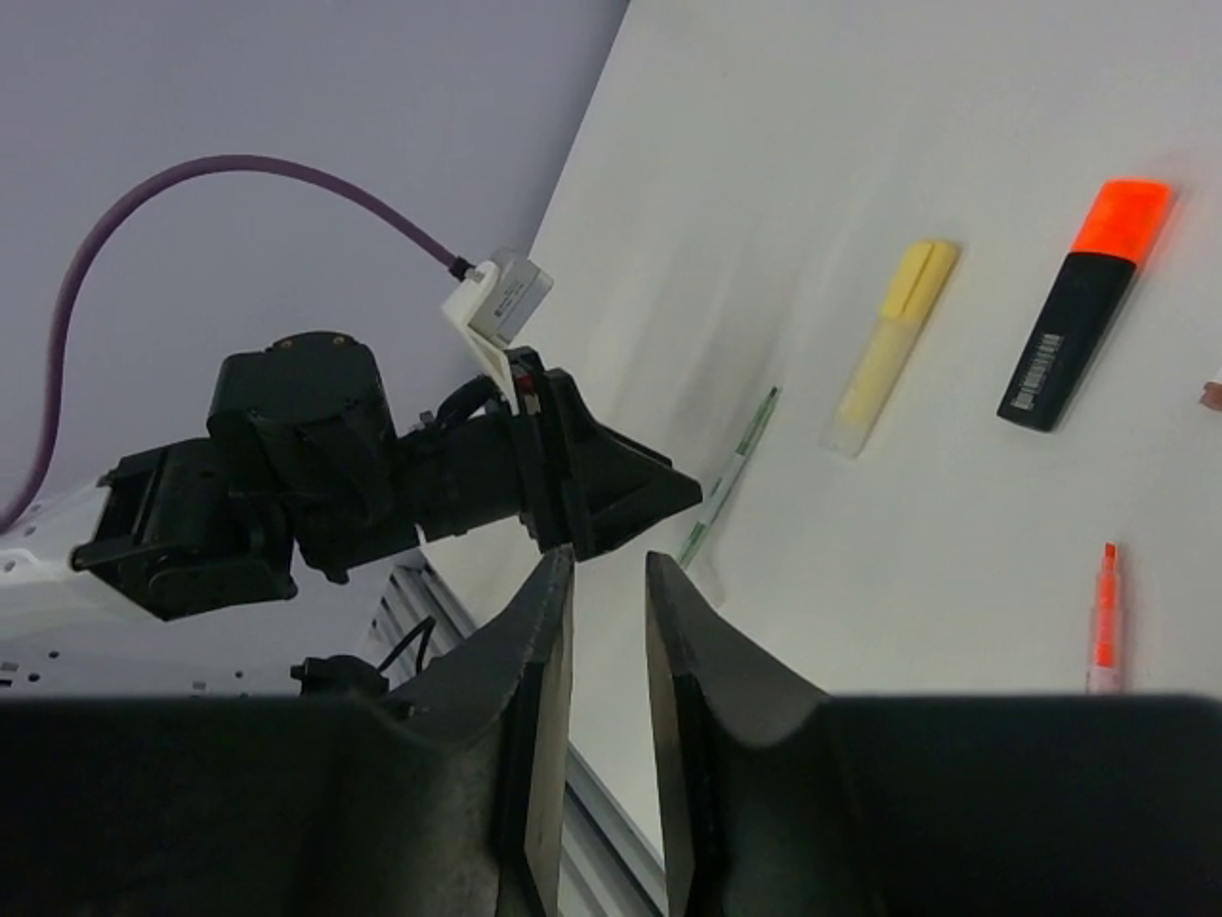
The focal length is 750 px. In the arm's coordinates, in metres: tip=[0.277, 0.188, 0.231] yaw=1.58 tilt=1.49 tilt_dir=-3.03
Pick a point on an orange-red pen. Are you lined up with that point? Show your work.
Orange-red pen: at (1100, 663)
Where the gripper would land if lowered vertically: (1100, 722)
Gap right in the image ≈ 0.008 m
Gap up in the image ≈ 0.018 m
Image right, in the arm's axes = (cos(yaw), sin(yaw)) = (cos(1.58), sin(1.58)) = (-0.009, 1.000)
Image up, in the arm's axes = (-sin(yaw), cos(yaw)) = (-1.000, -0.009)
Move = gap right × image right + gap up × image up = 0.008 × (-0.009, 1.000) + 0.018 × (-1.000, -0.009) = (-0.018, 0.008) m
Target = tip + move = (0.277, 0.188) + (-0.018, 0.008) = (0.259, 0.196) m
Length of the move = √((-0.018)² + 0.008²) = 0.01970 m
Lined up (within 0.02 m)? 0.01970 < 0.02, so yes
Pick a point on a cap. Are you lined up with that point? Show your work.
Cap: at (1121, 224)
Where the gripper would land if lowered vertically: (1100, 722)
Gap right in the image ≈ 0.077 m
Gap up in the image ≈ 0.175 m
Image right, in the arm's axes = (cos(yaw), sin(yaw)) = (cos(1.58), sin(1.58)) = (-0.009, 1.000)
Image up, in the arm's axes = (-sin(yaw), cos(yaw)) = (-1.000, -0.009)
Move = gap right × image right + gap up × image up = 0.077 × (-0.009, 1.000) + 0.175 × (-1.000, -0.009) = (-0.176, 0.075) m
Target = tip + move = (0.277, 0.188) + (-0.176, 0.075) = (0.101, 0.263) m
Length of the move = √((-0.176)² + 0.075²) = 0.191 m
Lined up (within 0.02 m)? 0.191 ≥ 0.02, so no
